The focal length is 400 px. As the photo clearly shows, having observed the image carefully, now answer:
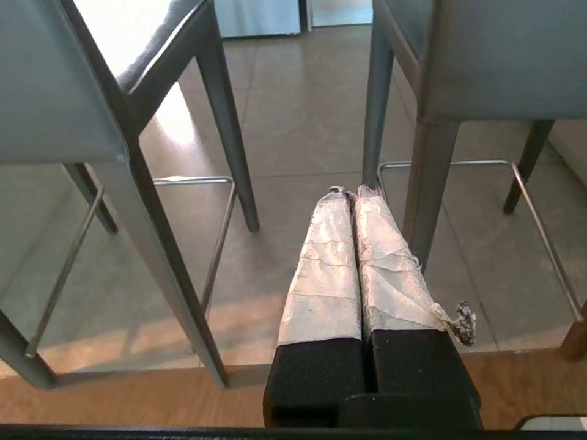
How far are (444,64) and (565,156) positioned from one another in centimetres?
95.7

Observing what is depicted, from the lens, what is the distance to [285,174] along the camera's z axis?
4.050 ft

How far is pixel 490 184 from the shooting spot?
1120mm

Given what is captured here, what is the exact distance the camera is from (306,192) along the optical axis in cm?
117.1

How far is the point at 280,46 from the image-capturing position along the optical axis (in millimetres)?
1942

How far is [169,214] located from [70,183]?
370 millimetres

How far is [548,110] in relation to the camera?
40.1cm

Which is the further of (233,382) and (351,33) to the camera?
(351,33)

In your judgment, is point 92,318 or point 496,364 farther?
point 92,318

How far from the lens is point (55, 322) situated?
0.91 metres

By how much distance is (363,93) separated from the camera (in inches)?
61.58

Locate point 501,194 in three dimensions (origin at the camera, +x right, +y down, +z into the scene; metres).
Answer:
(0.590, -0.072, 1.088)

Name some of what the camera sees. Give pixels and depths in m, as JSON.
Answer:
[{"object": "angled stool", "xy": [13, 80], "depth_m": 0.336}]

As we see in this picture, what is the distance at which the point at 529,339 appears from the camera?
78.2 centimetres

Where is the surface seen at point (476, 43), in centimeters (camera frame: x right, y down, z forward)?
(17.0, -16.4, 35.7)

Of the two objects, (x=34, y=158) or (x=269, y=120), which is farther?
(x=269, y=120)

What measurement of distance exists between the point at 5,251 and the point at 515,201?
129.5cm

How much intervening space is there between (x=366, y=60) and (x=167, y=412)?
160.0cm
